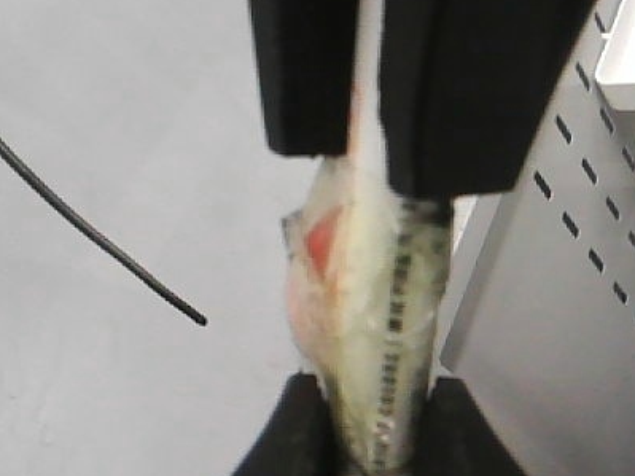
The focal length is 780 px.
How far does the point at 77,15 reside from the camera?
0.235 m

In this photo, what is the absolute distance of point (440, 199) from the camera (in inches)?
3.84

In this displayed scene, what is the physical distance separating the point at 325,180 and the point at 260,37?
0.070 feet

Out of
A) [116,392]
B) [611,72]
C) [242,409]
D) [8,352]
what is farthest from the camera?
[611,72]

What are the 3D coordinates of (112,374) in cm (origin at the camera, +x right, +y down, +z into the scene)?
(-6.3, 4.2, 25.0)

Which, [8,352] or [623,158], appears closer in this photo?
[8,352]

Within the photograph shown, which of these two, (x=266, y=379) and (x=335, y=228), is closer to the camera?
(x=335, y=228)

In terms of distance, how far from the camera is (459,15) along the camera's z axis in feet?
0.263

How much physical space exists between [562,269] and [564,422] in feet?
0.302

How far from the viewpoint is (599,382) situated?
499 millimetres

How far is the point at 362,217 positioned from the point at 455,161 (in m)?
0.016

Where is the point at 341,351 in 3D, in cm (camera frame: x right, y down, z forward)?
(0.3, 1.5, 10.6)

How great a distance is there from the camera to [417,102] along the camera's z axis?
0.279 feet

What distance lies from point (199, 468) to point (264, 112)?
0.195m

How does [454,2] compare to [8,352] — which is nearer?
[454,2]

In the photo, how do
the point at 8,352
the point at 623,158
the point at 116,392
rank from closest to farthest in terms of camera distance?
the point at 8,352 → the point at 116,392 → the point at 623,158

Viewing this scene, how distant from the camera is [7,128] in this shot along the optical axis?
0.734 feet

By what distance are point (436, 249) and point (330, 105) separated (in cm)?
2.4

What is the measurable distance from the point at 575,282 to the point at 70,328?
325 mm

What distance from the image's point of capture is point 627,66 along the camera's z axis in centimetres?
47.5

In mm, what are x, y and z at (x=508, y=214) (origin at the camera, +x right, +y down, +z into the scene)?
(102, -13, 412)

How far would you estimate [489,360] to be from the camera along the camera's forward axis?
40.4 cm

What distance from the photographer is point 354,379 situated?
0.347ft
